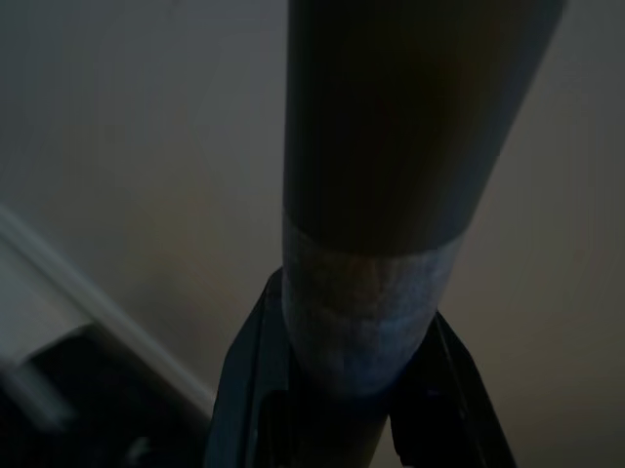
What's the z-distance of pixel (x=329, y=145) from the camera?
51 mm

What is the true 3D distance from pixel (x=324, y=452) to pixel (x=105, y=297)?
862 mm

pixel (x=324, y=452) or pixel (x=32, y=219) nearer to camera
pixel (x=324, y=452)

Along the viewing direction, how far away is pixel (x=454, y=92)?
44 mm

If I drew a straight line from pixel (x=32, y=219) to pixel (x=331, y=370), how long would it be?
978 mm

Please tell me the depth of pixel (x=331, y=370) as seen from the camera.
62 mm

